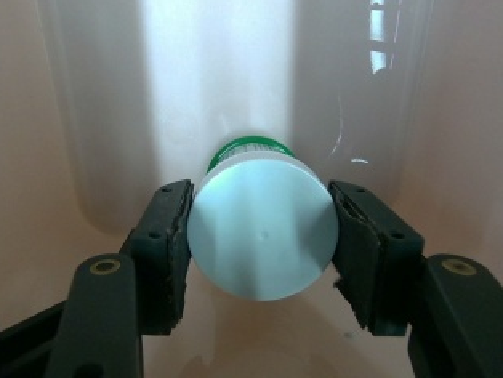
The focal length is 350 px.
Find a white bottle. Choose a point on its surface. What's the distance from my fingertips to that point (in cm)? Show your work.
Where the fingertips would meet: pixel (256, 205), depth ≈ 11.2 cm
White bottle: pixel (261, 234), depth ≈ 8.1 cm
Ahead = object depth - fingertip depth = 8.1 - 11.2 = -3.1 cm
Right of the fingertips ≈ -0.1 cm
Down from the fingertips ≈ 0.5 cm
Straight-line distance = √(ahead² + right² + down²) = √((-3.1)² + (-0.1)² + 0.5²) = 3.1 cm
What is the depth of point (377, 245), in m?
0.070
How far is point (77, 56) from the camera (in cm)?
12.9
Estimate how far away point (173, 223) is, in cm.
7.8
